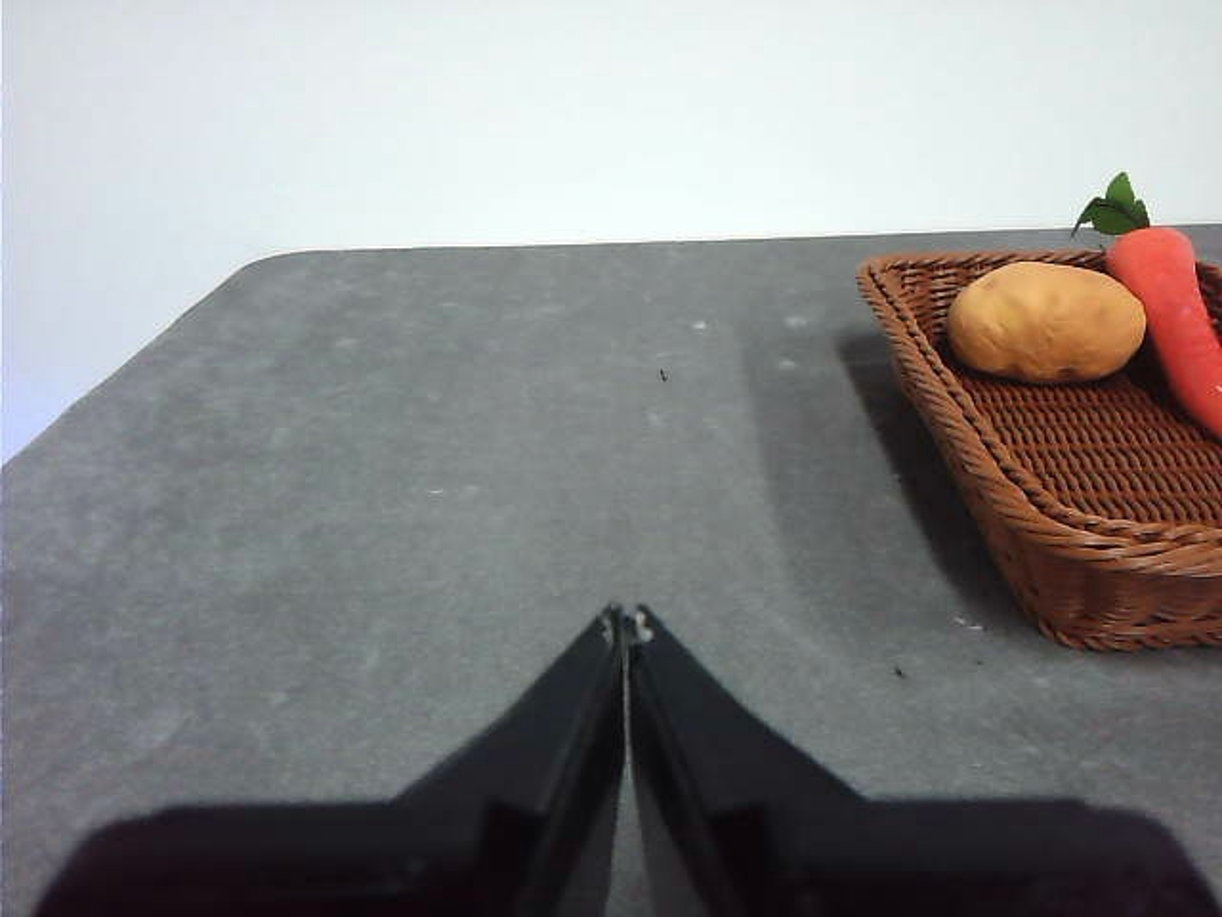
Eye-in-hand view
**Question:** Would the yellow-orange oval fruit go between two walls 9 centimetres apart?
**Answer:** yes

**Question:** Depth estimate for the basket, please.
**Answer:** about 37.8 centimetres

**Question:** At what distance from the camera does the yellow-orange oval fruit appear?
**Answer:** about 43.2 centimetres

